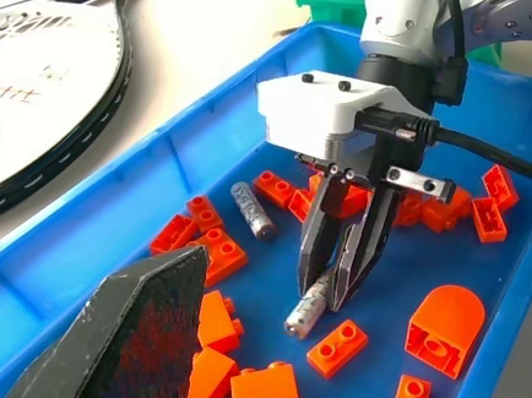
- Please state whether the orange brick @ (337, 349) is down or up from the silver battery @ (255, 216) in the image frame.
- Down.
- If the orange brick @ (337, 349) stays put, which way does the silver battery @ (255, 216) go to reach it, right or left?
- Right.
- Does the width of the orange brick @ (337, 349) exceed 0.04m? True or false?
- False.
